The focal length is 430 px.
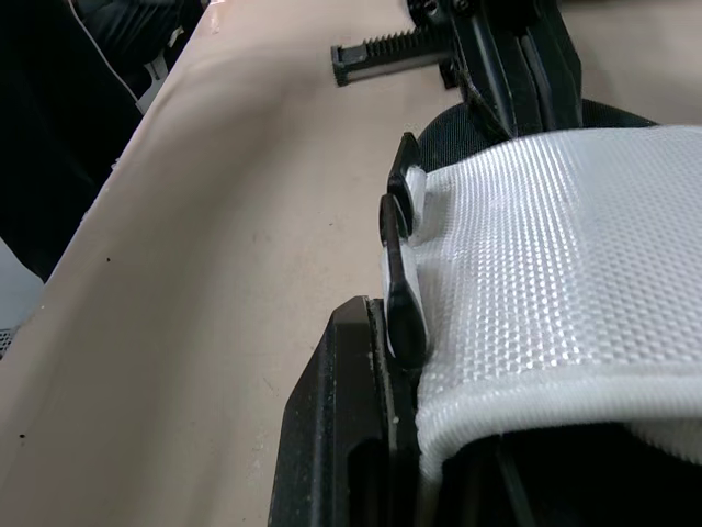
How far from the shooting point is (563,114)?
10.8 cm

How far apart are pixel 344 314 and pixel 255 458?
52 mm

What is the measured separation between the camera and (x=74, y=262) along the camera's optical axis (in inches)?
6.45

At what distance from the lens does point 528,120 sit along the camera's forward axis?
0.11m

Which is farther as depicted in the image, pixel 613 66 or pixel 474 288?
pixel 613 66

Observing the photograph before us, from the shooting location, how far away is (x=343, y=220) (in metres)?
0.15

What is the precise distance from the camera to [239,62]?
0.861ft

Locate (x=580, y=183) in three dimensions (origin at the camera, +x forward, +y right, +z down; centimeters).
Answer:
(8.5, 4.7, -1.6)

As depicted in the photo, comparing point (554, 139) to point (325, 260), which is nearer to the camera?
point (554, 139)

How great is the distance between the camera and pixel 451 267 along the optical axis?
79 millimetres

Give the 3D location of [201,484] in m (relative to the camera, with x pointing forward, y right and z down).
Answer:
(0.100, -0.035, 0.052)

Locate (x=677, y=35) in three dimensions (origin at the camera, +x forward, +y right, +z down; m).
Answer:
(0.178, 0.140, -0.097)

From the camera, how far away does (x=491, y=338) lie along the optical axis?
63mm

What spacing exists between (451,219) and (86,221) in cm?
16.3

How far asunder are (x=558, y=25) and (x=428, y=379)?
0.11 metres

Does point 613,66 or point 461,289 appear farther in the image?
point 613,66

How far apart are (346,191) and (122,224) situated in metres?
0.09

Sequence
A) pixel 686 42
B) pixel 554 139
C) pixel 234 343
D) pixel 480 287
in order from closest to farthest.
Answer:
pixel 480 287 → pixel 554 139 → pixel 234 343 → pixel 686 42

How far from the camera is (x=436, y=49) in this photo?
0.14 m

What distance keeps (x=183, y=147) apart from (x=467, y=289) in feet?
0.58

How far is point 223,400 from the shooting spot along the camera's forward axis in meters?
0.11

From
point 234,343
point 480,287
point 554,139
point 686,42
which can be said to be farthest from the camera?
point 686,42

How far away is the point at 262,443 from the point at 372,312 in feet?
0.17
